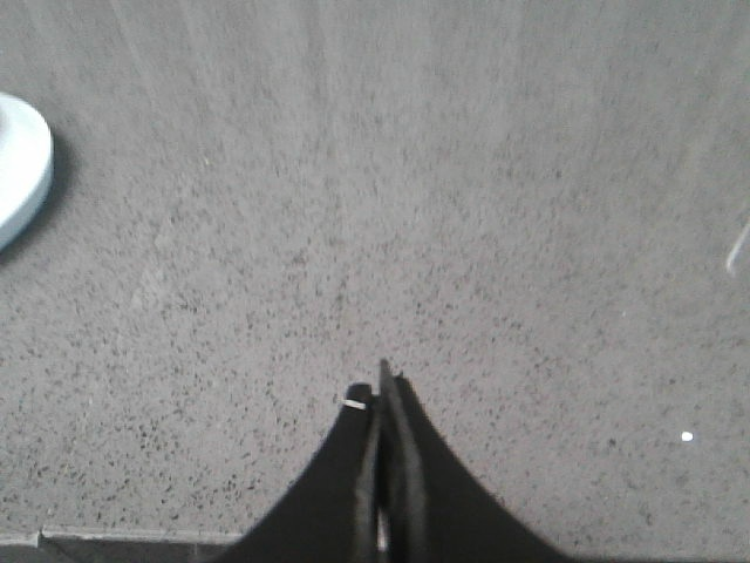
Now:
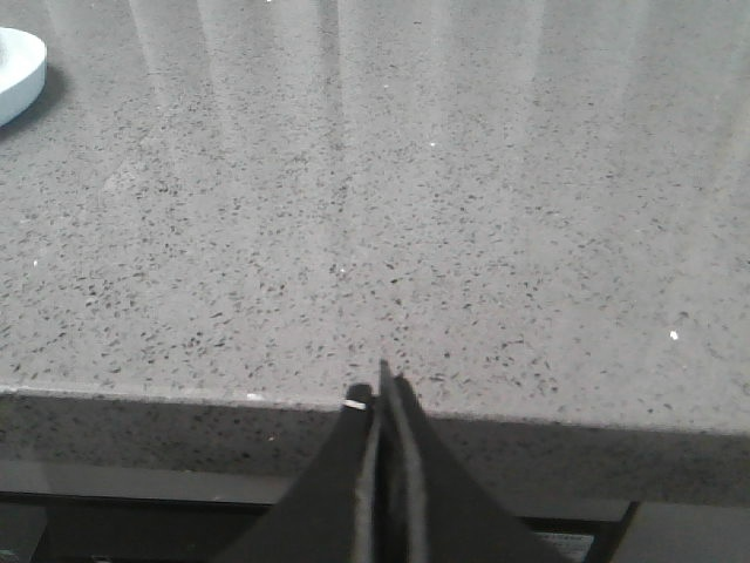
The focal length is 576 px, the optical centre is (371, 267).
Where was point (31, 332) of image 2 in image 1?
[102, 479]
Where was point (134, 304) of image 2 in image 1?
[178, 445]
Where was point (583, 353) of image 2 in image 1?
[530, 486]
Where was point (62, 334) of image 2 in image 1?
[127, 481]
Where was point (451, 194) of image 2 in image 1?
[431, 303]
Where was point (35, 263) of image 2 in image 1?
[90, 401]
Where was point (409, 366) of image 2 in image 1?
hidden
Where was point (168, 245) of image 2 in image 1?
[197, 376]
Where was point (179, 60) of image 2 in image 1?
[173, 116]
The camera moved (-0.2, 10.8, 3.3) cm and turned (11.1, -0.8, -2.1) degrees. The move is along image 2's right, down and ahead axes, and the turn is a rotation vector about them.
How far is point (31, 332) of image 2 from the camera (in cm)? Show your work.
Same point in image 1: (102, 479)
Lens distortion: small
Corrected for the turn = (102, 479) rotated by (-11.1, 0.8, 2.1) degrees = (76, 604)
Shift in y = 604 - 332 = 272 px
Pixels from centre = 604 - 267 = 337 px
Depth = (focal length * move down - pixels from centre * move ahead) / shift = (576 * 10.8 - 337 * 3.3) / 272 = (6220.8 - 1112.1) / 272 = 5108.7 / 272 = 18.8 cm
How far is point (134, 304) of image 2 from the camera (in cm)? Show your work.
Same point in image 1: (178, 445)
Lens distortion: small
Corrected for the turn = (178, 445) rotated by (-11.1, 0.8, 2.1) degrees = (162, 568)
Shift in y = 568 - 304 = 264 px
Pixels from centre = 568 - 267 = 301 px
Depth = (focal length * move down - pixels from centre * move ahead) / shift = (576 * 10.8 - 301 * 3.3) / 264 = (6220.8 - 993.3) / 264 = 5227.5 / 264 = 19.8 cm
